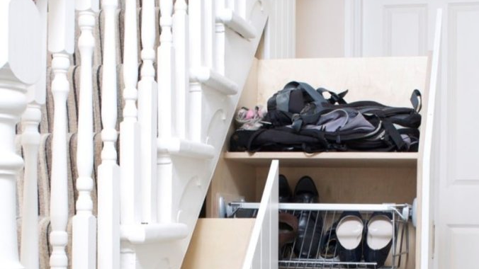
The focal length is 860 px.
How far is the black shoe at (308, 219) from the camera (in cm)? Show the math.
Edge pixels: (307, 175), (308, 259)
Physical span across the line of sight ≈ 26.1 cm
Span in the image = √((308 − 307)² + (259 − 175)²) = 84 px
Depth = focal length × physical span ÷ span in the image = 860 × 26.1 ÷ 84 = 267.2 cm
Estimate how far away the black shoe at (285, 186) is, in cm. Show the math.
Edge pixels: (283, 175), (283, 203)
Physical span across the line of sight ≈ 9.4 cm
Span in the image = 203 − 175 = 28 px
Depth = focal length × physical span ÷ span in the image = 860 × 9.4 ÷ 28 = 288.7 cm
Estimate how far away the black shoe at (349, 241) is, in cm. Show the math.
Edge pixels: (349, 213), (349, 263)
Physical span across the line of sight ≈ 14.8 cm
Span in the image = 263 − 213 = 50 px
Depth = focal length × physical span ÷ span in the image = 860 × 14.8 ÷ 50 = 254.6 cm
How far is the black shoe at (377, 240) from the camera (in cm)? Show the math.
Edge pixels: (382, 213), (375, 267)
Physical span across the line of sight ≈ 16.1 cm
Span in the image = √((382 − 375)² + (267 − 213)²) = 54 px
Depth = focal length × physical span ÷ span in the image = 860 × 16.1 ÷ 54 = 256.4 cm
